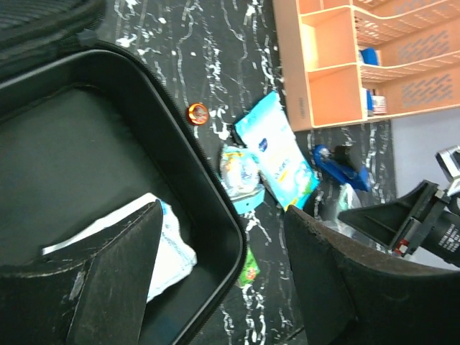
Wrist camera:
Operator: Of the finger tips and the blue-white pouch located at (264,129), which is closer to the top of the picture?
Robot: the blue-white pouch located at (264,129)
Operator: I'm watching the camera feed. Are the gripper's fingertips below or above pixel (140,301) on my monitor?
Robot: above
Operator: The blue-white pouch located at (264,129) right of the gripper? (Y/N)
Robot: Y
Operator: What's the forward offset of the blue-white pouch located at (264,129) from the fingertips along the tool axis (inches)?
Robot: about 8.5 in
